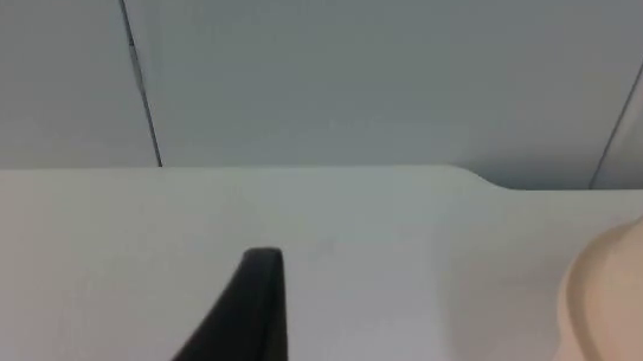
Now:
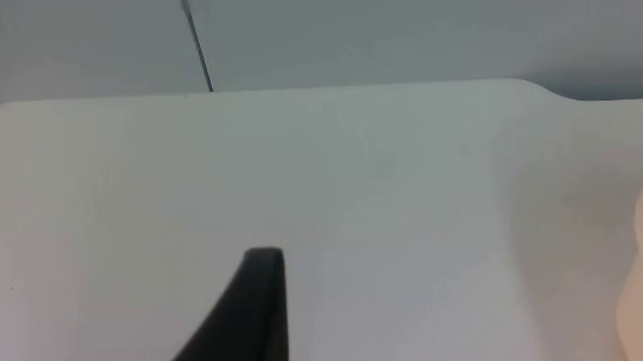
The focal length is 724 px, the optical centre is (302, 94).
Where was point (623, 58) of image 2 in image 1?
[550, 150]
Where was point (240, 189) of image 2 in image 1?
[184, 266]
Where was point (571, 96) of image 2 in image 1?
[503, 184]
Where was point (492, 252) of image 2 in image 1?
[426, 334]
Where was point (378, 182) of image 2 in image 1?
[319, 262]
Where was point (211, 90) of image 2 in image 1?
[160, 165]
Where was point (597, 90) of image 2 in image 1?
[527, 179]
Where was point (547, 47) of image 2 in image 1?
[481, 137]
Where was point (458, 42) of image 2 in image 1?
[399, 128]
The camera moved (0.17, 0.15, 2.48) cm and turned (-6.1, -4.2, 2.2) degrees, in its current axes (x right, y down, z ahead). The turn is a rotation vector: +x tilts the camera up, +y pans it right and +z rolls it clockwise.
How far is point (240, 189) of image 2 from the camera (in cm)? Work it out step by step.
Match in image 1: (184, 266)
Lens distortion: small
Without the rotation = (184, 266) rotated by (6.1, 4.2, -2.2) degrees = (245, 188)
Shift in x = 245 - 240 = 5 px, too small to triangulate
Depth by eye ≈ 57.8 cm
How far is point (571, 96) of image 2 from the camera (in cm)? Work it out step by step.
Match in image 1: (503, 184)
Lens distortion: small
Without the rotation = (503, 184) rotated by (6.1, 4.2, -2.2) degrees = (562, 99)
Shift in x = 562 - 571 = -9 px, too small to triangulate
Depth by eye ≈ 65.2 cm
